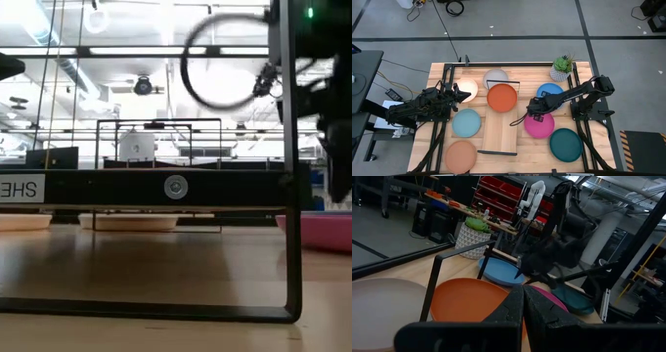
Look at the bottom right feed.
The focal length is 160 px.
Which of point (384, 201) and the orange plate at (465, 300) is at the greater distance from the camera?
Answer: Point (384, 201) is the more distant one.
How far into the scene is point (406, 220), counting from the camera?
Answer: It's 3.10 meters away.
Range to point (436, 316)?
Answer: 0.26 meters, roughly.
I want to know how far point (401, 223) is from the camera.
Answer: The depth is 2.89 meters.
